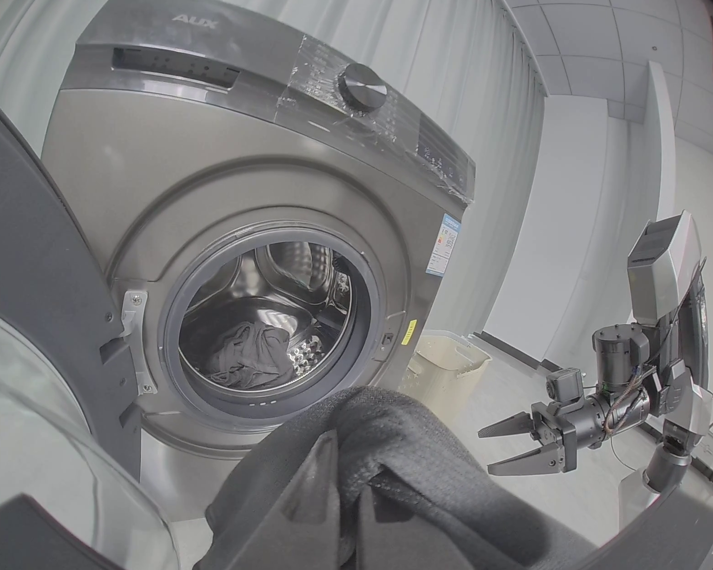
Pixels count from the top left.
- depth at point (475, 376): 79 cm
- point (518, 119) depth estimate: 150 cm
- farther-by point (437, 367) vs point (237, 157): 45 cm
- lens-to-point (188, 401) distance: 24 cm
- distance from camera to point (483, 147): 130 cm
